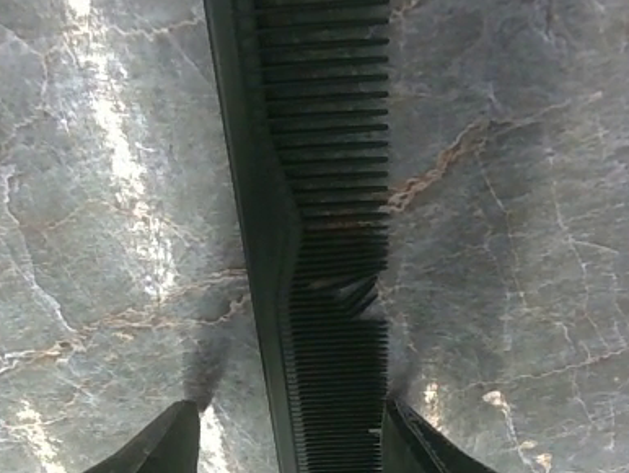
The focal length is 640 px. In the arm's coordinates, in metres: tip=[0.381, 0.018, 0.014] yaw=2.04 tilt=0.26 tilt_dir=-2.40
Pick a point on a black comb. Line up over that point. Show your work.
Black comb: pixel (295, 4)
Spot straight below the gripper: (291, 410)
Offset right in the image ≈ 0.001 m
Offset up in the image ≈ 0.087 m
Image right, in the arm's axes = (cos(yaw), sin(yaw)) = (cos(2.04), sin(2.04)) = (-0.452, 0.892)
Image up, in the arm's axes = (-sin(yaw), cos(yaw)) = (-0.892, -0.452)
Move = offset right × image right + offset up × image up = 0.001 × (-0.452, 0.892) + 0.087 × (-0.892, -0.452) = (-0.078, -0.038) m
Goal = tip + move = (0.381, 0.018) + (-0.078, -0.038) = (0.303, -0.020) m
Distance to move = √((-0.078)² + (-0.038)²) = 0.087 m
Lined up to begin with (within 0.02 m)? 0.087 ≥ 0.02, so no
